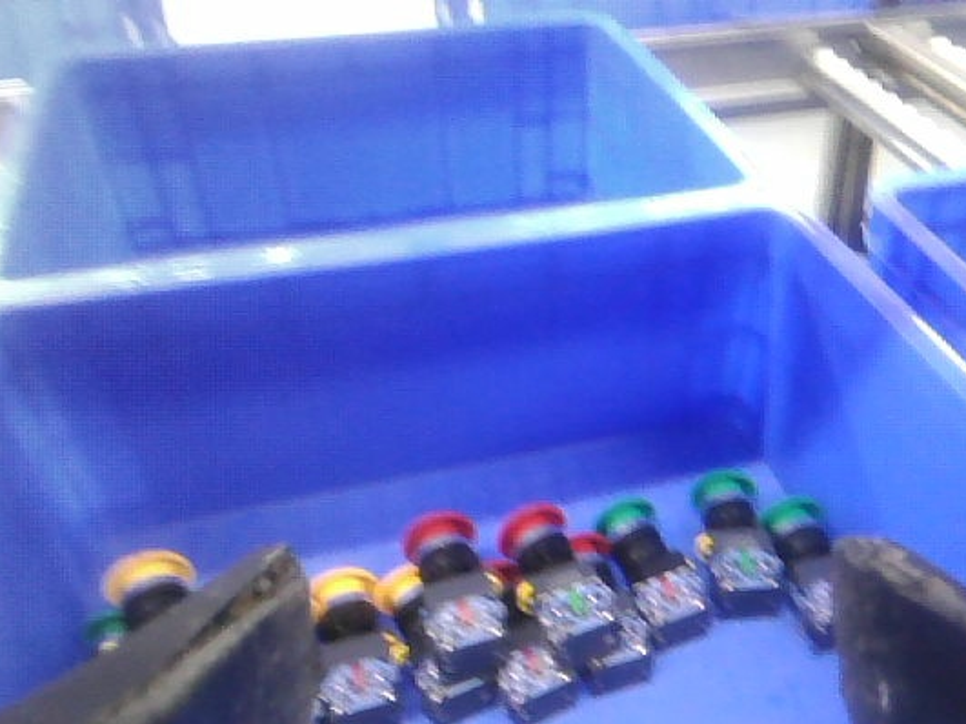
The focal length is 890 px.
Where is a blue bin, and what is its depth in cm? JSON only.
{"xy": [213, 408], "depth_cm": 47.4}
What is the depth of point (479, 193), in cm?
78.8
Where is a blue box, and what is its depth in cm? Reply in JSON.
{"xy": [186, 150], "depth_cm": 70.5}
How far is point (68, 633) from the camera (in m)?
0.44
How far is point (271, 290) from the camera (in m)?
0.44
